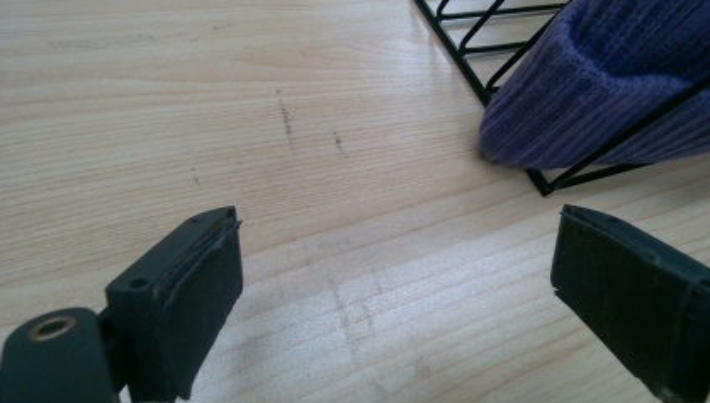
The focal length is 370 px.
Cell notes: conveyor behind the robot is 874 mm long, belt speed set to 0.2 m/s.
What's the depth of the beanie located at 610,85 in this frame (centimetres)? 12.4 cm.
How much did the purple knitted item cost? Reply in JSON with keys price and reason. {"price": null, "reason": "The photo doesn't show what it cost."}
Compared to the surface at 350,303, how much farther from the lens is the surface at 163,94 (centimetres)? 4.0 cm.
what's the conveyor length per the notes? 874 mm
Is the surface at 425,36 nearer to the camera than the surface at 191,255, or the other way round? The surface at 191,255.
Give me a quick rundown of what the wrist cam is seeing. Two dark gripper jaws are open over a pale wood-grain surface that has some dark scuff marks. At the top right, a purple-blue ribbed knit item sits in a black wire basket or rack.
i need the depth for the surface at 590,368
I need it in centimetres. 13.3 cm.
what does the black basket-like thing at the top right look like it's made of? It looks like black-coated metal wire.
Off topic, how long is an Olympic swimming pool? 50 metres
